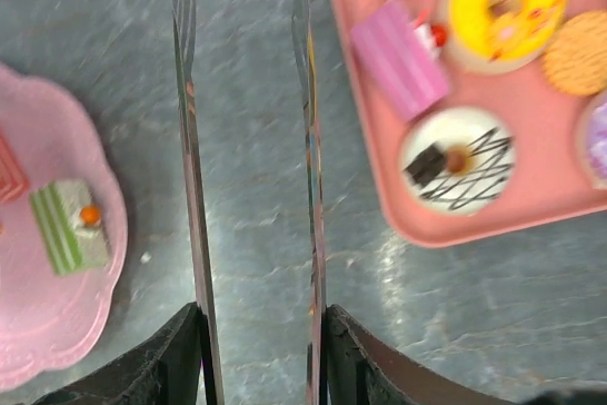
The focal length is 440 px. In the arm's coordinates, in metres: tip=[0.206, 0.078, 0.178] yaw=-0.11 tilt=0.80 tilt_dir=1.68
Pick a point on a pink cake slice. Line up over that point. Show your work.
Pink cake slice: pixel (401, 66)
Going straight down, the gripper lands at: (314, 261)
Offset right in the image ≈ 0.055 m
Offset up in the image ≈ 0.122 m
Image right, in the arm's axes = (cos(yaw), sin(yaw)) = (cos(-0.11), sin(-0.11)) = (0.994, -0.110)
Image up, in the arm's axes = (-sin(yaw), cos(yaw)) = (0.110, 0.994)
Move = offset right × image right + offset up × image up = 0.055 × (0.994, -0.110) + 0.122 × (0.110, 0.994) = (0.068, 0.115) m
Goal = tip + move = (0.206, 0.078) + (0.068, 0.115) = (0.274, 0.193) m
Distance to move = √(0.068² + 0.115²) = 0.134 m
Lined up already (within 0.02 m)? 0.134 ≥ 0.02, so no
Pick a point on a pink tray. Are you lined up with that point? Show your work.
Pink tray: pixel (548, 189)
Going straight down, the gripper lands at: (314, 261)
Offset right in the image ≈ 0.151 m
Offset up in the image ≈ 0.049 m
Image right, in the arm's axes = (cos(yaw), sin(yaw)) = (cos(-0.11), sin(-0.11)) = (0.994, -0.110)
Image up, in the arm's axes = (-sin(yaw), cos(yaw)) = (0.110, 0.994)
Move = offset right × image right + offset up × image up = 0.151 × (0.994, -0.110) + 0.049 × (0.110, 0.994) = (0.155, 0.032) m
Goal = tip + move = (0.206, 0.078) + (0.155, 0.032) = (0.361, 0.110) m
Distance to move = √(0.155² + 0.032²) = 0.158 m
Lined up (within 0.02 m)? 0.158 ≥ 0.02, so no
